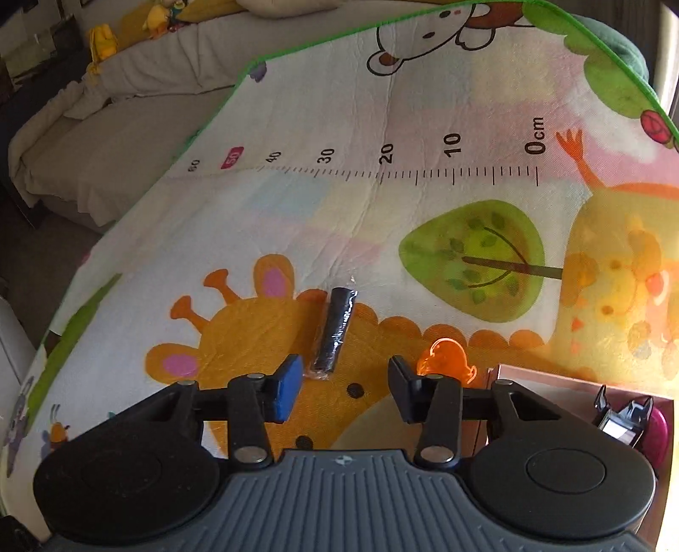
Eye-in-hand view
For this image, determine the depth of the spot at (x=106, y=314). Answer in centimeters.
About 30.2 centimeters
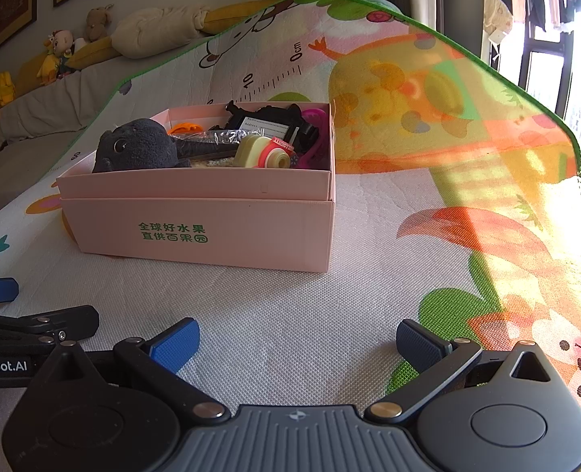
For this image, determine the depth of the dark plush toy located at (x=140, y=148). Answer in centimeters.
About 17.1 centimeters
